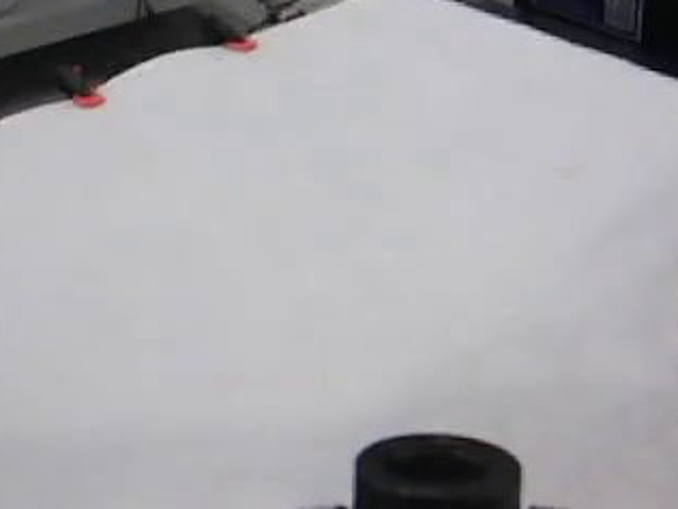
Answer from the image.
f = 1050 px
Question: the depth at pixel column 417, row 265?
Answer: I'd say 21.6 in.

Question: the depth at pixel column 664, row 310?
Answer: I'd say 19.3 in.

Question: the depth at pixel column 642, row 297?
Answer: I'd say 19.7 in.

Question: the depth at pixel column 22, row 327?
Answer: I'd say 21.5 in.

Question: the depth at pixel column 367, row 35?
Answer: I'd say 32.1 in.

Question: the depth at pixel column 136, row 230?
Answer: I'd say 24.1 in.

